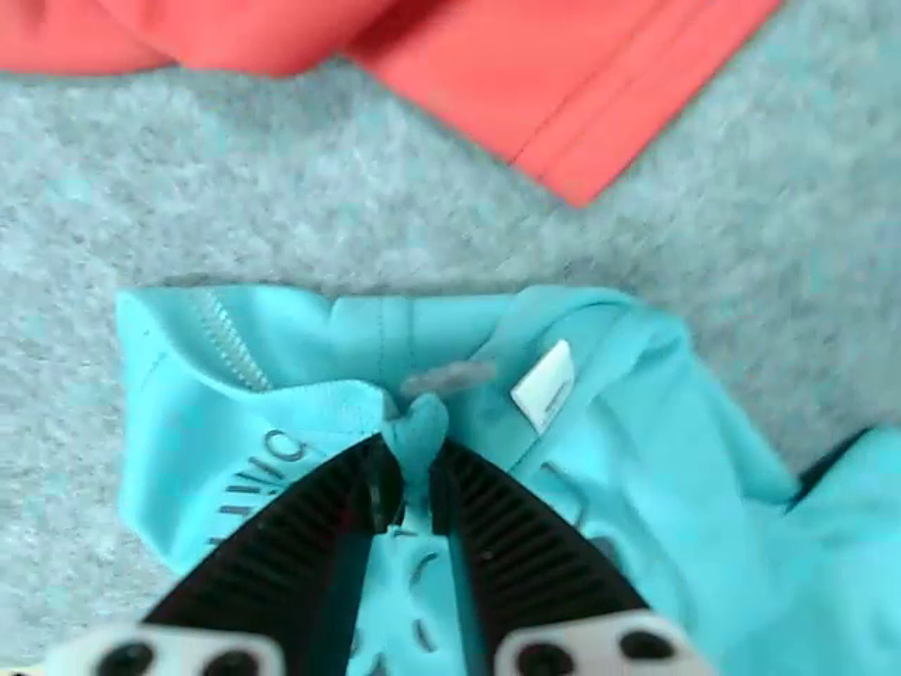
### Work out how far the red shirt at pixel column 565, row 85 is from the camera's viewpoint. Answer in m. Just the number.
0.131

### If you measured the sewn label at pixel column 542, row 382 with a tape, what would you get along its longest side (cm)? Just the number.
1.6

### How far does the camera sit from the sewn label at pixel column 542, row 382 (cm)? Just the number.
14.4

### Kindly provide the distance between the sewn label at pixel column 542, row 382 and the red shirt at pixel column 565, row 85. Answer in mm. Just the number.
63

